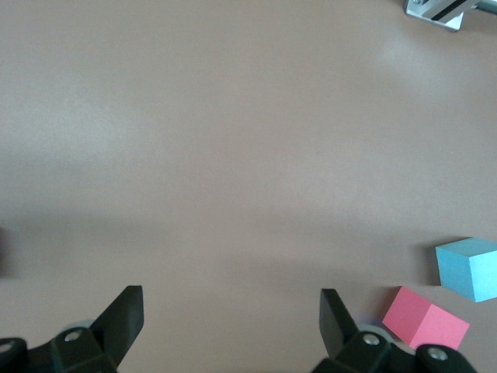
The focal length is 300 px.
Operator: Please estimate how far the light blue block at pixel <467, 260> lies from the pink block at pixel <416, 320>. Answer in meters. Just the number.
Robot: 0.097
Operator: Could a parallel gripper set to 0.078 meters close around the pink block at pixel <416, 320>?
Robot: Yep.
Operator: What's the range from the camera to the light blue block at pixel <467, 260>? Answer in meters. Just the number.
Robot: 0.371
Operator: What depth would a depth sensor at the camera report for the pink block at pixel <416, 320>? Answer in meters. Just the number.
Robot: 0.368
